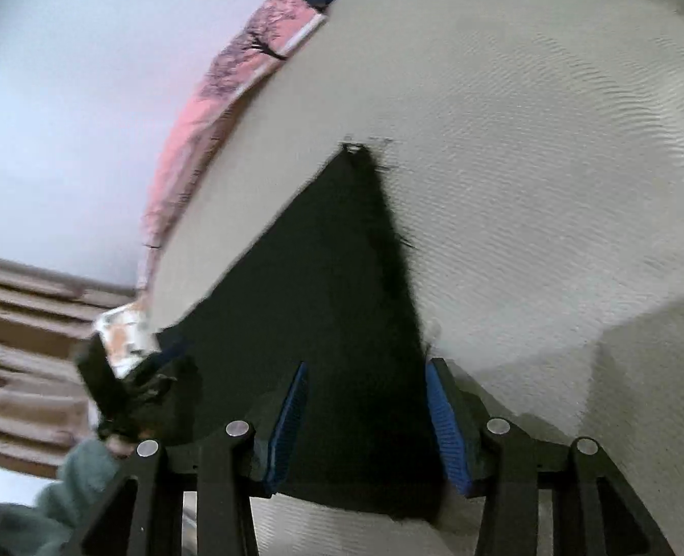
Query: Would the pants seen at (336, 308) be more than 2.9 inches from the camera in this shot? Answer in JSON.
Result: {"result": true}
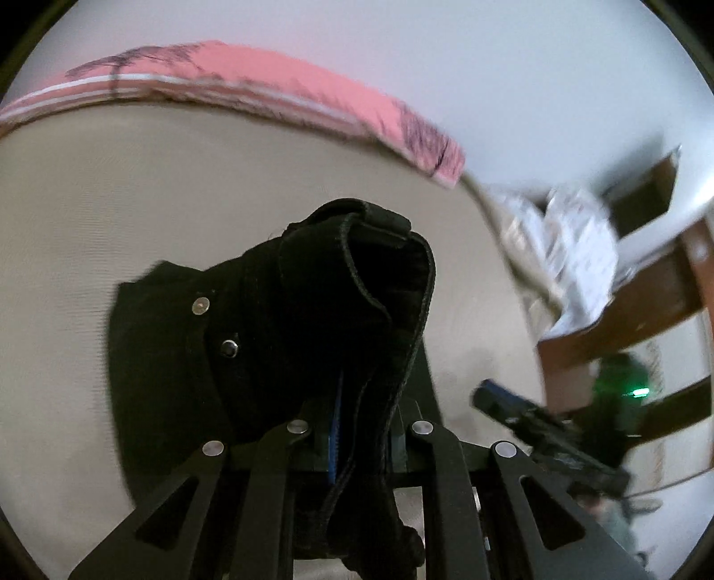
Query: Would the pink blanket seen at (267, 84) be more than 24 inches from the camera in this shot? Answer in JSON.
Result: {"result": false}
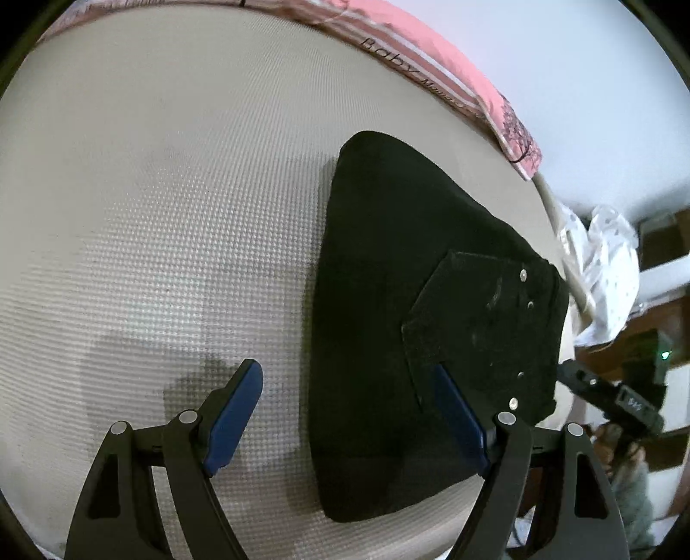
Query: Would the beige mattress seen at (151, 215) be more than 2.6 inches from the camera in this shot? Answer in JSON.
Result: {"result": true}
